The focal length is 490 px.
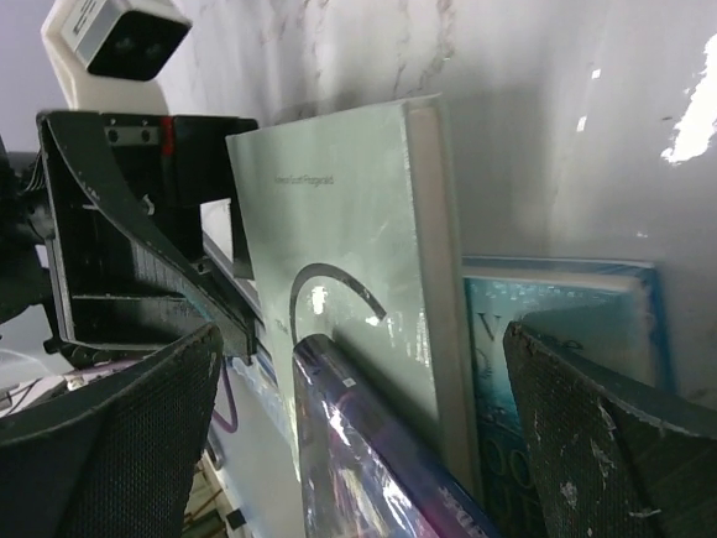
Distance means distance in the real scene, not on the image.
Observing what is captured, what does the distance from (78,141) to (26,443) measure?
0.525ft

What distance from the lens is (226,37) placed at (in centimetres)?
31.9

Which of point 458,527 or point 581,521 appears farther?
point 458,527

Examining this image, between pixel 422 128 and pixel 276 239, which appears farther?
pixel 276 239

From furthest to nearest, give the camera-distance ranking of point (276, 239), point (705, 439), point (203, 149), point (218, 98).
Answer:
point (218, 98), point (203, 149), point (276, 239), point (705, 439)

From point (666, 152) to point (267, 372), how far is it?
0.39m

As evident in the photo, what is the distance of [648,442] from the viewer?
0.07 metres

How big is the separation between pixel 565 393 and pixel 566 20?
0.332ft

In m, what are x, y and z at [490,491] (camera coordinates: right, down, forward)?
(0.050, 0.084, 0.180)

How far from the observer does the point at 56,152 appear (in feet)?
0.63

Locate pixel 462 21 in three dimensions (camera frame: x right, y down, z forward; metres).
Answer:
(0.035, -0.083, 0.160)

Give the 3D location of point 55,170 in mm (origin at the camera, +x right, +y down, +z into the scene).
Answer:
(-121, -39, 193)

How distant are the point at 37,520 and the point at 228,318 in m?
0.13

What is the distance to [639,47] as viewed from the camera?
0.12 m

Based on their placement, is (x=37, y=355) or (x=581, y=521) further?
(x=37, y=355)

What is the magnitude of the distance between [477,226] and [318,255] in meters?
0.07

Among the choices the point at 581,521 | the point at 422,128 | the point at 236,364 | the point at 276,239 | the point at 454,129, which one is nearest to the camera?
the point at 581,521

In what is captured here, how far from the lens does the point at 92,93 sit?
22.9 centimetres

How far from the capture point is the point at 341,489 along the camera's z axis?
18.3 cm

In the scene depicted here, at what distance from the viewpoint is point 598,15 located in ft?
0.41

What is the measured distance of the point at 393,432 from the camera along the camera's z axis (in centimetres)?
15.9

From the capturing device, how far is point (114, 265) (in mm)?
211

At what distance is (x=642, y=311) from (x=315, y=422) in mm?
127
